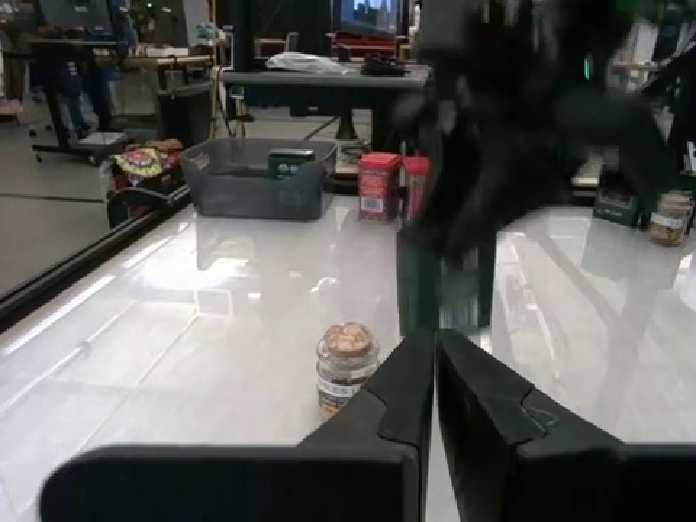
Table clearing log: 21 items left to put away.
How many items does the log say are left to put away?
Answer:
21 items
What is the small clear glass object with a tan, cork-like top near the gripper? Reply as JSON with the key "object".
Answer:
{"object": "jar"}
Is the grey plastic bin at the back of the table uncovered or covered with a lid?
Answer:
Uncovered
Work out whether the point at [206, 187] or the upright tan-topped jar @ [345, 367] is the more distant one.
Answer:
point at [206, 187]
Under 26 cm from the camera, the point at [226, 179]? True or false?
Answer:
false
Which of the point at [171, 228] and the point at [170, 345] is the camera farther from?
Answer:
point at [171, 228]
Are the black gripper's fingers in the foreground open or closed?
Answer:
Closed or nearly closed
